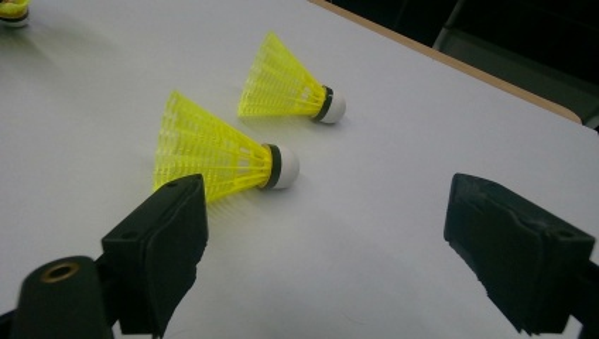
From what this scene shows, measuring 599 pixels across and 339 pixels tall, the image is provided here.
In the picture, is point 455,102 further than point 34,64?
Yes

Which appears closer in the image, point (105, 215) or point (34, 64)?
point (105, 215)

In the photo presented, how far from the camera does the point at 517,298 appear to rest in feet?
0.23

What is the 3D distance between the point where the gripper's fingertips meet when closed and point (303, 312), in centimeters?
7.0

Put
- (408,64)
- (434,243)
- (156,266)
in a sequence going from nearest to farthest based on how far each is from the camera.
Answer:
(156,266) → (434,243) → (408,64)

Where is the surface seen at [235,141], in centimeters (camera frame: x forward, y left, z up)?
(16.1, 3.3, 1.4)

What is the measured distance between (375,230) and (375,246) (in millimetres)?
11

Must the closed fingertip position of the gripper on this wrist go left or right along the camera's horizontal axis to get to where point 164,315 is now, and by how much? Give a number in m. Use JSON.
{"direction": "left", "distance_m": 0.039}

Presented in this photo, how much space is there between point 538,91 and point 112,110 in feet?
5.74

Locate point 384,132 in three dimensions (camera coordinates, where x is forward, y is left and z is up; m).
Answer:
(0.264, -0.074, 0.032)

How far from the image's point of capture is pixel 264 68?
203 millimetres

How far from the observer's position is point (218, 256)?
0.512 feet

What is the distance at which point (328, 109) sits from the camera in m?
0.24

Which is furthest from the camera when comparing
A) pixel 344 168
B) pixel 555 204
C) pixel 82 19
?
pixel 82 19

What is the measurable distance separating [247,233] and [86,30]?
259mm

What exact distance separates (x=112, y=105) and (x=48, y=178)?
72mm

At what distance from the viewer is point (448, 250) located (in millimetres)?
189

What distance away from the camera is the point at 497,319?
164 millimetres

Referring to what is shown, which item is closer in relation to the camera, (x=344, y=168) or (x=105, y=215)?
(x=105, y=215)

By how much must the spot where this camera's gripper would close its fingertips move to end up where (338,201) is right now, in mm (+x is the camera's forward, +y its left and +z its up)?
(87, -17, -14)

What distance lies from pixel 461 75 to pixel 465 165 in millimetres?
183

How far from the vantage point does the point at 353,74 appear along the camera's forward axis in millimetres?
328

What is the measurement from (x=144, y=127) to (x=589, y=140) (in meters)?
0.44

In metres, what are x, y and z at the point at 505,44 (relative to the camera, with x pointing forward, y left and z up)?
(1.420, -0.961, 0.583)

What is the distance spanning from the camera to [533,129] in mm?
325

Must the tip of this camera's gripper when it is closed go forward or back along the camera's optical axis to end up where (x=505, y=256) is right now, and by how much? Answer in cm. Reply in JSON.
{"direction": "back", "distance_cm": 3.9}

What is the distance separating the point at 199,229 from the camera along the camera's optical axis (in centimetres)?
8.9
